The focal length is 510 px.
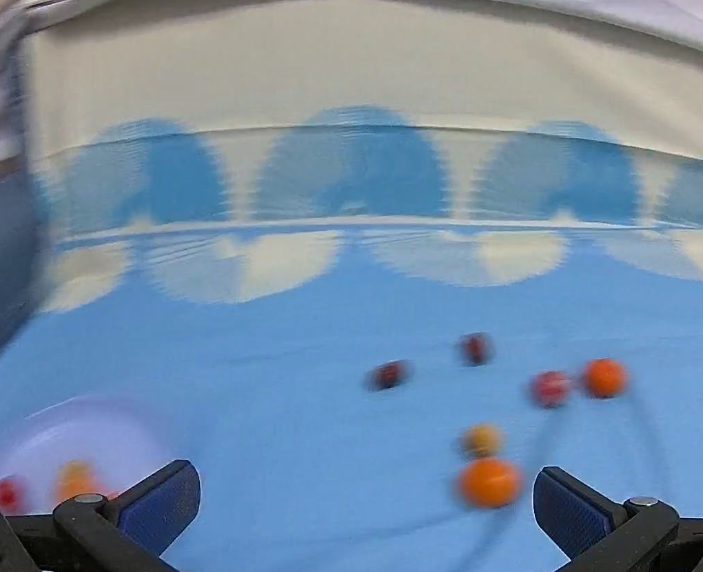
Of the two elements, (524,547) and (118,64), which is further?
(118,64)

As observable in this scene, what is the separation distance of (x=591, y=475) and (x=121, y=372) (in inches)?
17.98

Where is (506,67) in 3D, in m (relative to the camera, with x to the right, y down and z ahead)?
(0.208, -0.304, 0.642)

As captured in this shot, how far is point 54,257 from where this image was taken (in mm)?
677

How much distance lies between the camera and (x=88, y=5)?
1.972 ft

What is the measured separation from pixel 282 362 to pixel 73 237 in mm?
427

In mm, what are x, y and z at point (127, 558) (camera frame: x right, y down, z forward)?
(-35, 41, 66)

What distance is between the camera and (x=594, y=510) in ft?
0.303

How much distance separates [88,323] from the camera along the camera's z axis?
0.592 meters

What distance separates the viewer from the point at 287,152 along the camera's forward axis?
0.684m

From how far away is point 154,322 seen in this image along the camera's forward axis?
577 mm

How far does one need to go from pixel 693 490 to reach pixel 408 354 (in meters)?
0.288

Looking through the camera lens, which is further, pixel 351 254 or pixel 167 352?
pixel 351 254

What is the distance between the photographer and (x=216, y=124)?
670 mm

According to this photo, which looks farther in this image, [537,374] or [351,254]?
[351,254]

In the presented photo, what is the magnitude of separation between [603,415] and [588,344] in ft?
0.335

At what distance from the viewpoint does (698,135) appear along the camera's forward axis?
645mm

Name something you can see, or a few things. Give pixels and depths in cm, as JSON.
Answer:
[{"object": "blue bedspread", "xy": [303, 409], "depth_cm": 43.5}, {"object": "small yellowish fruit", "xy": [482, 438], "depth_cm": 36.6}, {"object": "loose orange", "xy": [487, 481], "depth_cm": 32.2}, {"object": "red fruit", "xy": [551, 388], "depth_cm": 40.5}]
